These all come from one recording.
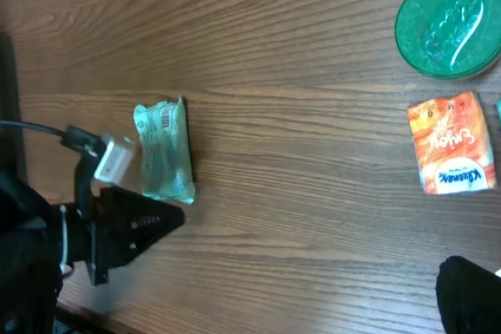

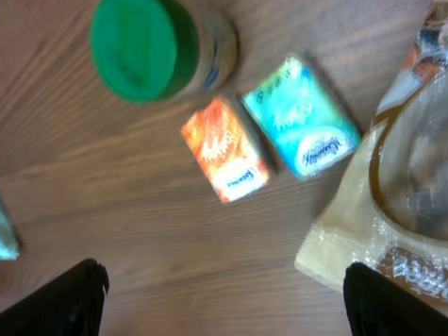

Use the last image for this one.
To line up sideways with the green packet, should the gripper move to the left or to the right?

Right

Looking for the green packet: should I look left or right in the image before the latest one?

Left

